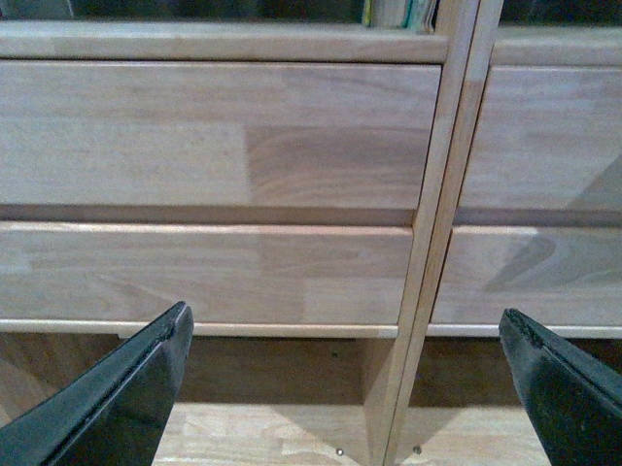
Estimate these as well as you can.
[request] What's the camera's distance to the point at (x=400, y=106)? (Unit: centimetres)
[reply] Roughly 33.1 cm.
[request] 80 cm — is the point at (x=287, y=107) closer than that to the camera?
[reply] Yep.
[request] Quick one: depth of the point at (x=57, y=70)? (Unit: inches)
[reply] Roughly 12.5 in.
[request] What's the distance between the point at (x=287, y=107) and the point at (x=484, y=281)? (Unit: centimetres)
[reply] Roughly 28.7 cm.
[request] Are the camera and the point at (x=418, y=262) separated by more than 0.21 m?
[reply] Yep.
